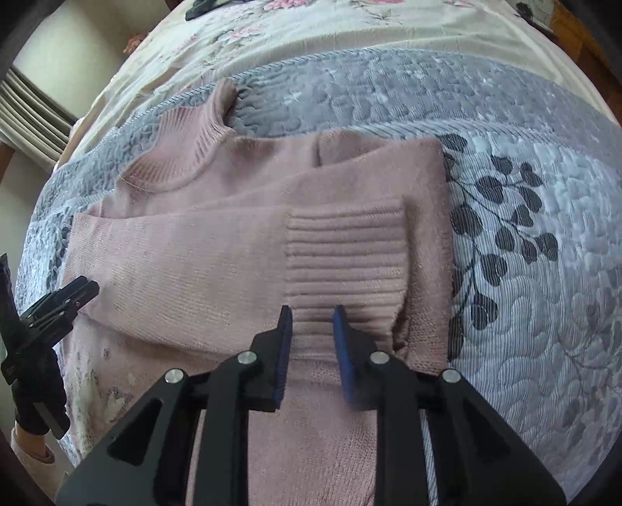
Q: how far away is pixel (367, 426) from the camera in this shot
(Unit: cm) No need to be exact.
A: 11 centimeters.
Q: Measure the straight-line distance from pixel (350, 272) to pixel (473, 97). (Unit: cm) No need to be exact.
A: 21 centimeters.
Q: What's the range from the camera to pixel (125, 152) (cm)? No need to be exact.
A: 28 centimeters.
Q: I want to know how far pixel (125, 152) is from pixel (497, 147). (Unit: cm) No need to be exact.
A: 48 centimeters.
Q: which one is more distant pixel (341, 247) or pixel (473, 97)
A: Pixel (473, 97).
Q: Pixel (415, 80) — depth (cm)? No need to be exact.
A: 18 centimeters.
